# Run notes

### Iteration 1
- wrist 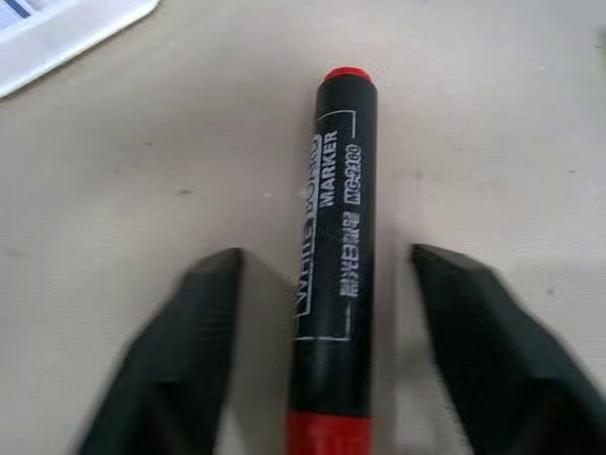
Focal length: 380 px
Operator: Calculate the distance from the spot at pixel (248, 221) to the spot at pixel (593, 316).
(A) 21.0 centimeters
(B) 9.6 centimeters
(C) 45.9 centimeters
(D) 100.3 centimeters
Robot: B
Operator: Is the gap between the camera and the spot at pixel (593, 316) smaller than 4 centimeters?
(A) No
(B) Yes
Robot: A
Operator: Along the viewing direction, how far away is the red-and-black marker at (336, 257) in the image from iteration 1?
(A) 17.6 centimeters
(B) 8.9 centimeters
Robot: B
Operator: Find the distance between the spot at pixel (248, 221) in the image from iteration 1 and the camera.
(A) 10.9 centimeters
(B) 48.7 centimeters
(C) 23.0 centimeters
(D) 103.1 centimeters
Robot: A

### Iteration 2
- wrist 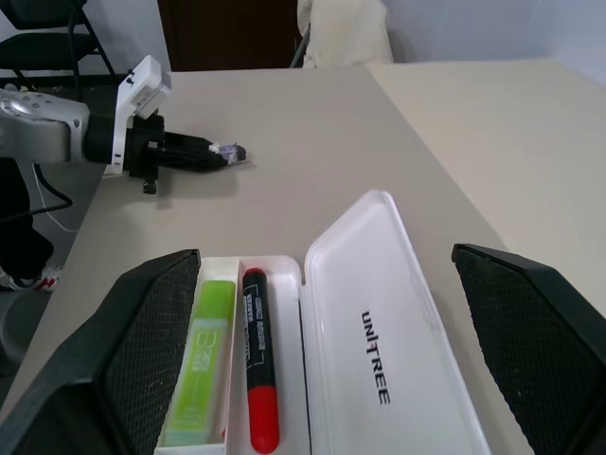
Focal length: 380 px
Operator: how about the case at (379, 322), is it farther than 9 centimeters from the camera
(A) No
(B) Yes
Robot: B
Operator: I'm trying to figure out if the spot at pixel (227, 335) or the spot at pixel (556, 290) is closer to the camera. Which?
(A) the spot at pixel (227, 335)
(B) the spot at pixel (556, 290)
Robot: B
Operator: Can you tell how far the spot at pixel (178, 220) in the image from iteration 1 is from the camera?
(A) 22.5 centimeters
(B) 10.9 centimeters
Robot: B

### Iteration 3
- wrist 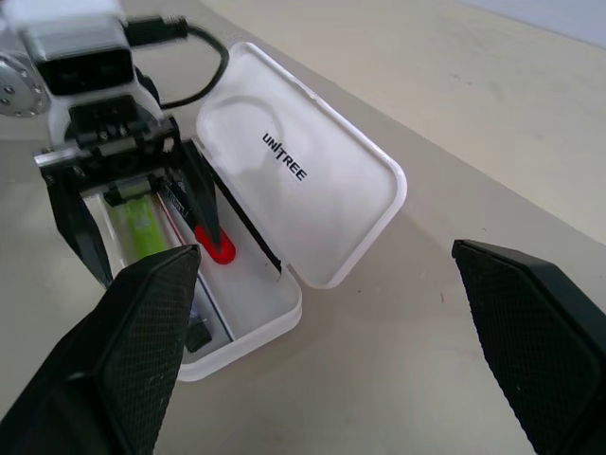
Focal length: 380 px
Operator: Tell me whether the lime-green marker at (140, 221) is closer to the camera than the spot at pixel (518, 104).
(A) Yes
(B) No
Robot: A
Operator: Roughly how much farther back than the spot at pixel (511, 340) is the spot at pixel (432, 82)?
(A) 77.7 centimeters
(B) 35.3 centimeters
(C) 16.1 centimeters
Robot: B
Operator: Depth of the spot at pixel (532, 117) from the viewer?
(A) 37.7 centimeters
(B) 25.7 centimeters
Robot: A
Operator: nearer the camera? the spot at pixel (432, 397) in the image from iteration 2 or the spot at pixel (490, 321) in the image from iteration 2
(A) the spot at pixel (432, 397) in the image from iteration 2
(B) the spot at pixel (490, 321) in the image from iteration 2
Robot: B
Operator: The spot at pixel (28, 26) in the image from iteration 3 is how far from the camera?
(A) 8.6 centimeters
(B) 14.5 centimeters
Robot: B
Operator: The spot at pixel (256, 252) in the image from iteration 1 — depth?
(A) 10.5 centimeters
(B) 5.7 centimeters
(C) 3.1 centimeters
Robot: A
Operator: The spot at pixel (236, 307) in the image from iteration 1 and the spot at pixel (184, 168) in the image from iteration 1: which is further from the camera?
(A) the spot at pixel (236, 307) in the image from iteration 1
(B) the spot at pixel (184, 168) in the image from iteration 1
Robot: B
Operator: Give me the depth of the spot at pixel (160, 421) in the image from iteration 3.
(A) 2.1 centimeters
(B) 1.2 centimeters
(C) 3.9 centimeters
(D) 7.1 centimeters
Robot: D
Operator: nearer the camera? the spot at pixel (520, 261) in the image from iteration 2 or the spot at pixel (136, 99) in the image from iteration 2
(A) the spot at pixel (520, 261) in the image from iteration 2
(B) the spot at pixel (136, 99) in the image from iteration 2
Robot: A
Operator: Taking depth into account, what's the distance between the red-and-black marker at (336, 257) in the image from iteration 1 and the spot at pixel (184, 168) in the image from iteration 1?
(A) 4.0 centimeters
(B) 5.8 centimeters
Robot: B
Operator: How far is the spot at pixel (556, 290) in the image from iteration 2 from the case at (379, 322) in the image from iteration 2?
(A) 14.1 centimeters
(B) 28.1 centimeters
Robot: A
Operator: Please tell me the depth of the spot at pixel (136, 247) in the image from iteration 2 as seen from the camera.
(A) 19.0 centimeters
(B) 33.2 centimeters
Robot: B
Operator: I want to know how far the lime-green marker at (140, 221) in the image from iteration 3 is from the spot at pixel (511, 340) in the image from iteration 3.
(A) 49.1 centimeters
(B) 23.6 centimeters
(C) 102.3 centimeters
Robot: B
